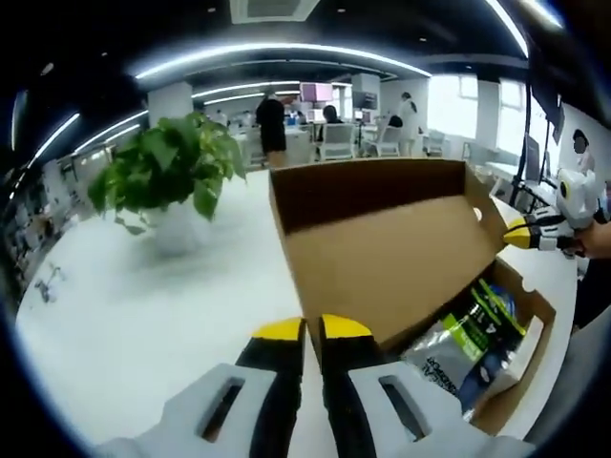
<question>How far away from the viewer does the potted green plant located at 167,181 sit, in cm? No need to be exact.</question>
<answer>Approx. 27cm.</answer>
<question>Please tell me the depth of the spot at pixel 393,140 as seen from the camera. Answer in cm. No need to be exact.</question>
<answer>Approx. 299cm.</answer>
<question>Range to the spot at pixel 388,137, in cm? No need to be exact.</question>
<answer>Approx. 293cm.</answer>
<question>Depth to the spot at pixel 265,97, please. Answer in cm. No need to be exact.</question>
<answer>Approx. 222cm.</answer>
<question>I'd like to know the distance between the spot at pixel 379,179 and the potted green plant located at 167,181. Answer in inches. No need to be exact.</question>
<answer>Approx. 13in.</answer>
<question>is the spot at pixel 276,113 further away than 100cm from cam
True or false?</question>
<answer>True.</answer>
